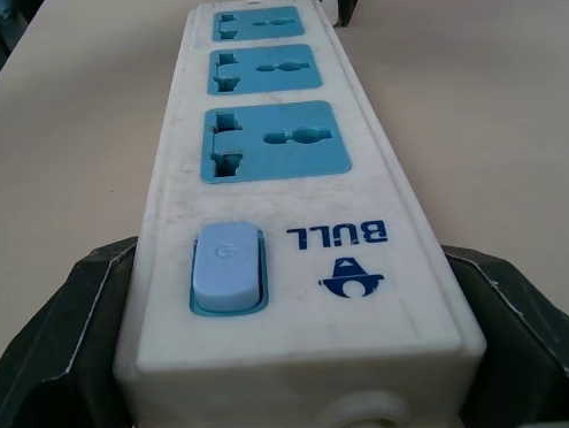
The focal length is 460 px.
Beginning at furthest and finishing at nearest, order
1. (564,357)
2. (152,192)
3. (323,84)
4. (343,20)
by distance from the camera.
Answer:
(343,20)
(323,84)
(152,192)
(564,357)

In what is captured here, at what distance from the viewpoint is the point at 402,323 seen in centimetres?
6.8

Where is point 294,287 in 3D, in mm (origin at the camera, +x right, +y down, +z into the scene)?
(2, 12, 73)

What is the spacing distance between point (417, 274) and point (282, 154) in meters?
0.04

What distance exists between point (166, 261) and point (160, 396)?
0.02 m

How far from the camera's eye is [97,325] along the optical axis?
6.1 centimetres

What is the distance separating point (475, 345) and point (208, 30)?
5.68 inches

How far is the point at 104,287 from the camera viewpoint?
0.221 feet

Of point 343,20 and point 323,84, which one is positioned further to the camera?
point 343,20

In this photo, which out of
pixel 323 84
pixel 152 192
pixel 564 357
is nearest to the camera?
pixel 564 357

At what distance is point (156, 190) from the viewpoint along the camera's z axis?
0.09 m

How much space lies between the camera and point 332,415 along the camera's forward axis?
0.07 metres

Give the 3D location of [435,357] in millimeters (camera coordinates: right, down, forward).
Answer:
(21, 20, 66)

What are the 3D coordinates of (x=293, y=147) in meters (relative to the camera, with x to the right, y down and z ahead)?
(0.002, -0.015, 0.104)

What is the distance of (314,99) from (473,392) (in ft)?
0.26

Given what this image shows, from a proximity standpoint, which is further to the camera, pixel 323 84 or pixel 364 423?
pixel 323 84

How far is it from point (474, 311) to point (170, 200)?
0.06m

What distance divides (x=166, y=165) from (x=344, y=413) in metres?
0.06

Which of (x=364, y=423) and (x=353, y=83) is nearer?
(x=364, y=423)

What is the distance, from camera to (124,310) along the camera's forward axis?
0.07 m

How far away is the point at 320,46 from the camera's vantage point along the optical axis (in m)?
0.15

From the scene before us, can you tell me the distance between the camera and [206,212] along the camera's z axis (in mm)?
86

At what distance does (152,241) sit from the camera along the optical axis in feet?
0.27
